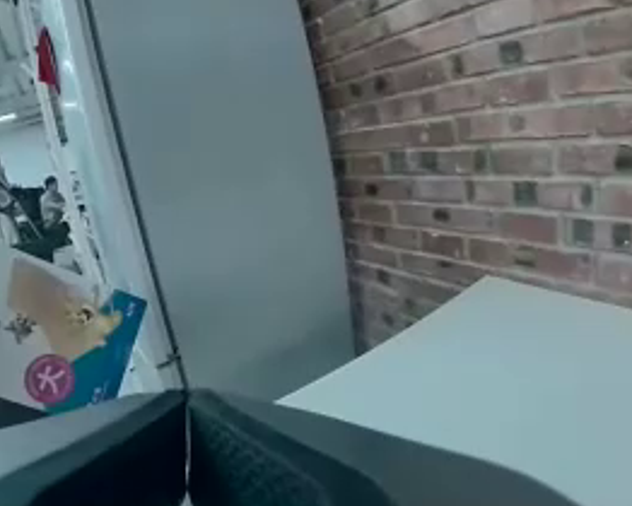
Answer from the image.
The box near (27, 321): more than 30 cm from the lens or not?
no
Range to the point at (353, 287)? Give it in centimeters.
Estimated at 111.8 cm.
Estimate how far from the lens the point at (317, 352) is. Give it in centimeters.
Estimated at 98.7 cm.
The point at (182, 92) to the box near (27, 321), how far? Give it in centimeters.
approx 58.3 cm
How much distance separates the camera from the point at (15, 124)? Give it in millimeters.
The camera is 3067 mm from the point at (15, 124).
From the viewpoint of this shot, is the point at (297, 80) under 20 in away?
no
